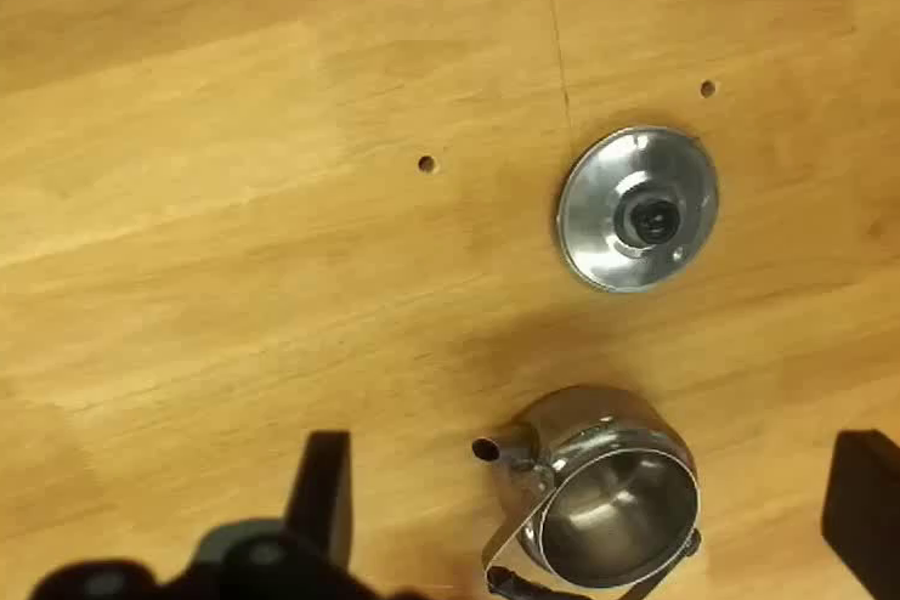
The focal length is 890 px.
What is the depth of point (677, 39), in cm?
47.0
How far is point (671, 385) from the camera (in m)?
0.563
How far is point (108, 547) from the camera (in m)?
0.529
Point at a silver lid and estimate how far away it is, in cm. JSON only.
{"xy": [641, 188], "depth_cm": 49.1}
